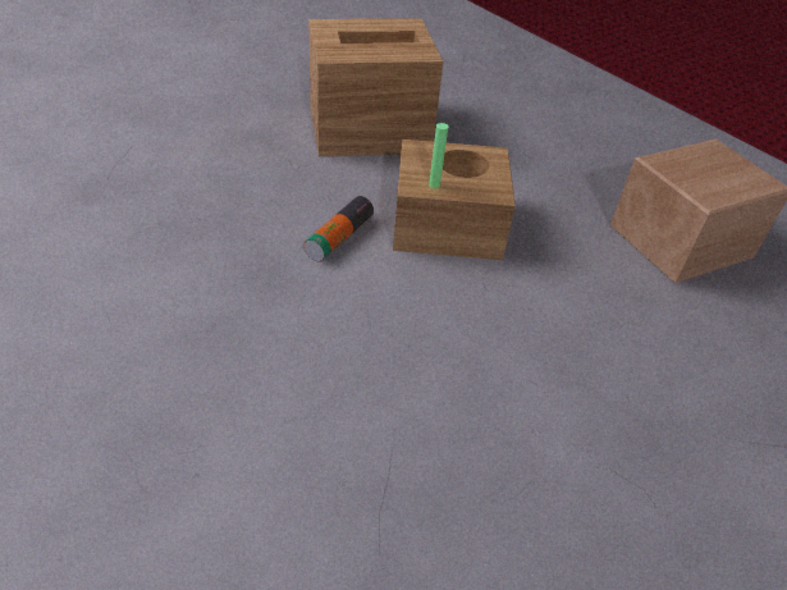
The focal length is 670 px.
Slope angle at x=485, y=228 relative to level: 90 deg
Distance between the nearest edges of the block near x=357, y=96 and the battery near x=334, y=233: 2.5 inches
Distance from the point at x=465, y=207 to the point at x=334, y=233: 2.8 inches
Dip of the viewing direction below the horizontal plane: 43 deg
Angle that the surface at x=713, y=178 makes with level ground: 0 deg
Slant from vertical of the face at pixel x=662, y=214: 0 deg
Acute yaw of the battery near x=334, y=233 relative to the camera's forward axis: 27 deg
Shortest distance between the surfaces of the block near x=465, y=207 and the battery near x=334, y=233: 0.5 inches
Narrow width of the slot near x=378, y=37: 0.7 inches
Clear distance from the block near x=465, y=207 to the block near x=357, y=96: 1.7 inches
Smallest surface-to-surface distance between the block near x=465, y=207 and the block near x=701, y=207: 2.6 inches
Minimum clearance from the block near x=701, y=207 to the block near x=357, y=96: 5.0 inches
